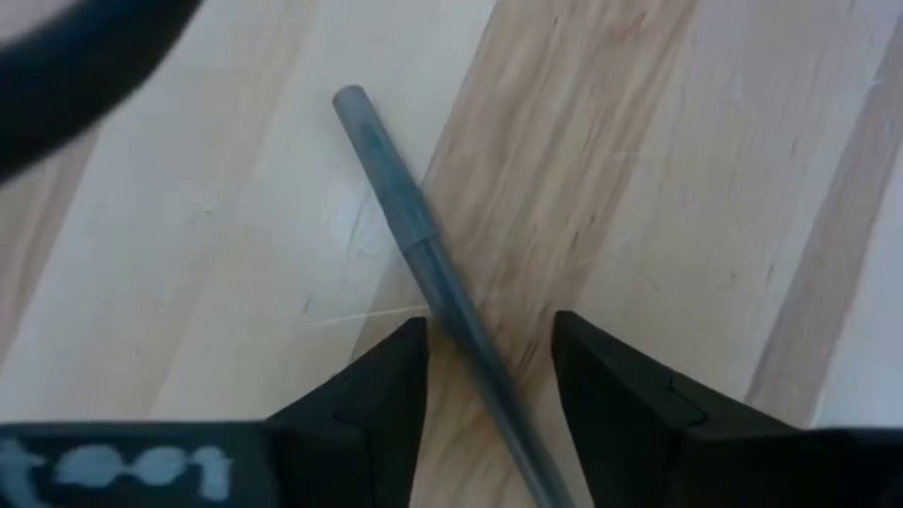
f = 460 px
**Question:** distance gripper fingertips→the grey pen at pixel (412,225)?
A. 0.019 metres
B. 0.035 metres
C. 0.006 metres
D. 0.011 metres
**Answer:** B

